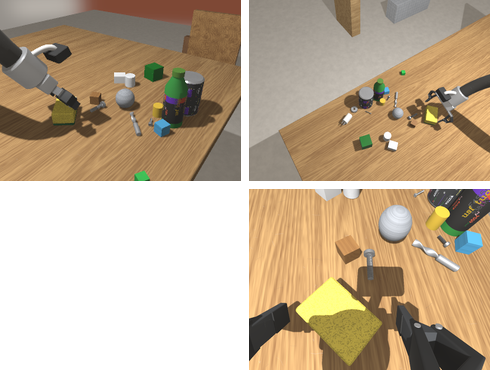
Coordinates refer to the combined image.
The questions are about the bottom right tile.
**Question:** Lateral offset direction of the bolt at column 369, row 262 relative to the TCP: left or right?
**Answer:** Right!

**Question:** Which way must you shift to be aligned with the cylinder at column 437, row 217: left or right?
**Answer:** I'd say right.

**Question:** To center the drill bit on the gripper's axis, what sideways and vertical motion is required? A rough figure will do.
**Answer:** Jog 6 inches right and 2 inches up.

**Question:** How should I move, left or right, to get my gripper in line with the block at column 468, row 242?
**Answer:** Right, I think.

